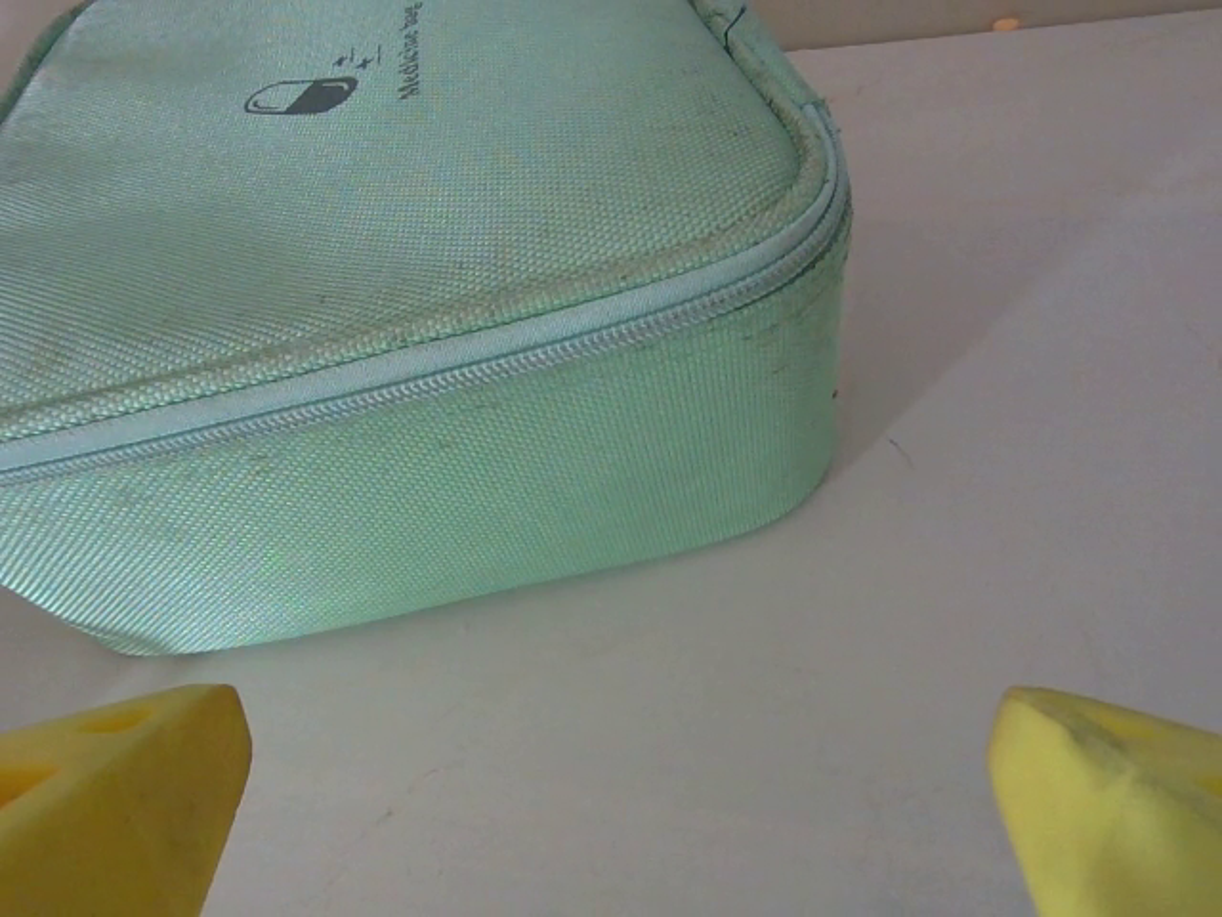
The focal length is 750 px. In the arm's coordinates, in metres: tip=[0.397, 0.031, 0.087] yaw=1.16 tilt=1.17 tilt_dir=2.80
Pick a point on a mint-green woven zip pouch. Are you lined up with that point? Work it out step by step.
Mint-green woven zip pouch: pixel (382, 287)
Where the gripper would land if it went straight down: (674, 858)
Gap right in the image ~ -0.041 m
Gap up in the image ~ 0.077 m
Image right, in the arm's axes = (cos(yaw), sin(yaw)) = (cos(1.16), sin(1.16)) = (0.399, 0.917)
Image up, in the arm's axes = (-sin(yaw), cos(yaw)) = (-0.917, 0.399)
Move = gap right * image right + gap up * image up = -0.041 * (0.399, 0.917) + 0.077 * (-0.917, 0.399) = (-0.087, -0.007) m
New position = tip + move = (0.397, 0.031) + (-0.087, -0.007) = (0.310, 0.024) m
Length of the move = sqrt((-0.087)**2 + (-0.007)**2) = 0.087 m
Lined up (within 0.02 m)? 0.087 >= 0.02, so no
